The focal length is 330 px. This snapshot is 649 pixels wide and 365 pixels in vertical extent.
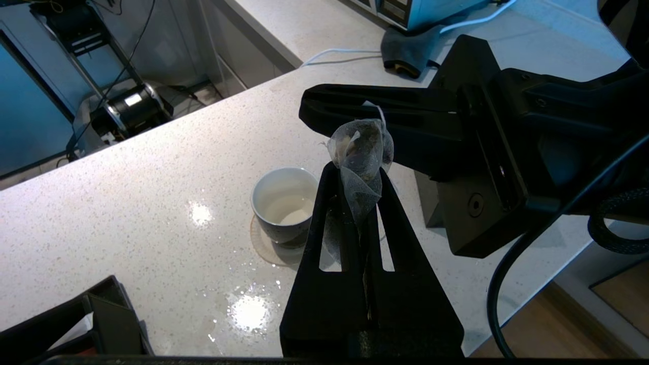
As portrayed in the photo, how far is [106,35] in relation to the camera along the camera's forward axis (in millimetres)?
1164

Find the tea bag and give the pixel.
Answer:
[360,152]

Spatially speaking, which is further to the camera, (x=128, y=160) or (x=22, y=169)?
(x=22, y=169)

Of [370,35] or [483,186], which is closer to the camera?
[483,186]

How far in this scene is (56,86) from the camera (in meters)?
1.360

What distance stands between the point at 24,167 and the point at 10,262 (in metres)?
1.407

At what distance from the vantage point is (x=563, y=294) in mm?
1158

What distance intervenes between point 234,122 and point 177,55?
54.61 inches

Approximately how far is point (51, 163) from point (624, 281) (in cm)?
228.4

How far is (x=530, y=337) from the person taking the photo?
1.137m

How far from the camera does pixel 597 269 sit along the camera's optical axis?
102.4cm

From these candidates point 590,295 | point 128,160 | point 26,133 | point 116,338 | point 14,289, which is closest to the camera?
point 116,338

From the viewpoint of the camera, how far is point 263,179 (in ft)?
1.393

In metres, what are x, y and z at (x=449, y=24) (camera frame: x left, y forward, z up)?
(-0.289, 0.795, 0.398)

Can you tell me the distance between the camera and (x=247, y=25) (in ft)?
2.932

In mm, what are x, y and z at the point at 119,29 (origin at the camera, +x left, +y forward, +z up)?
(855, 1321, 648)

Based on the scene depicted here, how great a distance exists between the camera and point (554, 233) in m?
0.498

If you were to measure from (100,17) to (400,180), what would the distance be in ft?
4.025
